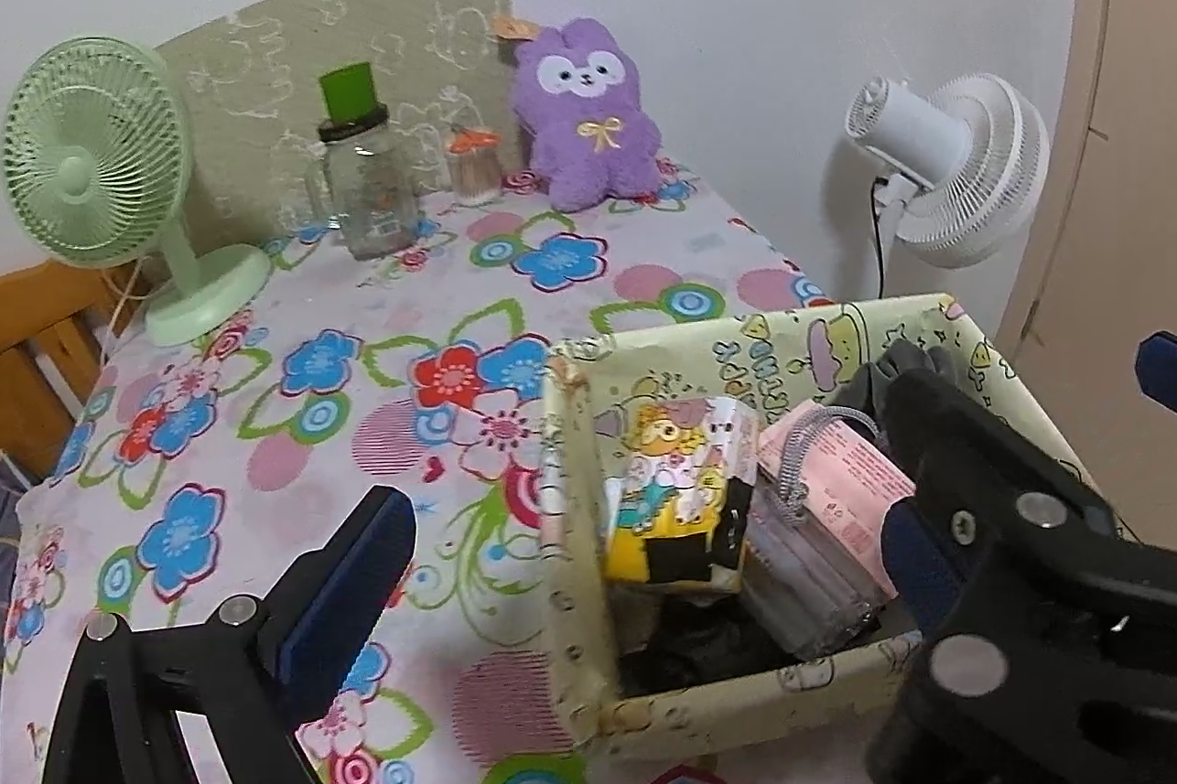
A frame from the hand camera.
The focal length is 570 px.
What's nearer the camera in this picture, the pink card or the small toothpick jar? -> pink card
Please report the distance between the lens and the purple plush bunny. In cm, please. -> 52.5
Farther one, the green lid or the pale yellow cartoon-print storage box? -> green lid
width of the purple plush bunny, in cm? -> 12.7
